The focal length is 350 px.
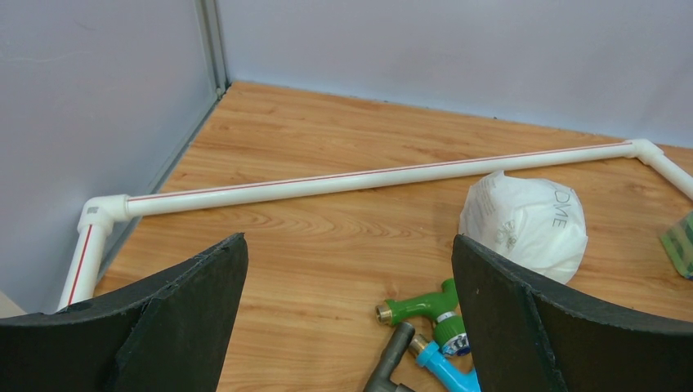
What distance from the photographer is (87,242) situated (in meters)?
0.376

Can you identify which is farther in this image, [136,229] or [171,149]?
[171,149]

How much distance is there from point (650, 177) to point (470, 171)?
0.349 meters

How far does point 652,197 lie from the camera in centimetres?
57.9

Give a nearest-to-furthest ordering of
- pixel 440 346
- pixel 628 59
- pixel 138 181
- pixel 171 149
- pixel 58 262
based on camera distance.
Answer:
pixel 440 346 < pixel 58 262 < pixel 138 181 < pixel 171 149 < pixel 628 59

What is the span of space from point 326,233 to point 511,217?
0.719ft

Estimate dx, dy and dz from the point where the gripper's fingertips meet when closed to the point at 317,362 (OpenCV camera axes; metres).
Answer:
(-0.033, 0.142, 0.195)

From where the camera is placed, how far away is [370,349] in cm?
35.8

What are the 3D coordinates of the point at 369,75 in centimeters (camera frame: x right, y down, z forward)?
(3.3, -24.2, 68.7)

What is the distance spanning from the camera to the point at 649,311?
0.423 m

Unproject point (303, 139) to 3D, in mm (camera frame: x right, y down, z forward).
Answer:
(-81, -100, 585)

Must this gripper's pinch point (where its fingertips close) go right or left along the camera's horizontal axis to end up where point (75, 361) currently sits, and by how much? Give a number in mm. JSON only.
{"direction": "left", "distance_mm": 43}

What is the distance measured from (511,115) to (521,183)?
39.8 cm

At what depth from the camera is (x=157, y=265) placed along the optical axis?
39.8 centimetres

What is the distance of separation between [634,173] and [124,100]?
81.6 centimetres

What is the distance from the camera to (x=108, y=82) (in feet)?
1.381

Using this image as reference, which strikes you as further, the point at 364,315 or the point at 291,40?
the point at 291,40

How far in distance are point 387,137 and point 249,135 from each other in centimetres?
23.2

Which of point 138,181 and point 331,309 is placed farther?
point 138,181

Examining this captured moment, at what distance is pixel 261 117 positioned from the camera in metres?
0.616

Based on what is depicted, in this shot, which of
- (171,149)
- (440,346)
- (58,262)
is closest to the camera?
(440,346)

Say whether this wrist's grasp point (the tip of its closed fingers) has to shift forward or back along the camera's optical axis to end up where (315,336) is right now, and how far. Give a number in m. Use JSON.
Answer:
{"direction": "forward", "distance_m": 0.213}

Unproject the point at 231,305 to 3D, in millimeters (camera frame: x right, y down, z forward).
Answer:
(-44, 38, 128)

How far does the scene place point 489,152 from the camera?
616 mm

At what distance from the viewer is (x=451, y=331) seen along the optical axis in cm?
34.4

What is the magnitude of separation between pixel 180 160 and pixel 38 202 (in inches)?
8.66

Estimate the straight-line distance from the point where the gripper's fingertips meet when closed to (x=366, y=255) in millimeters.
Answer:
294
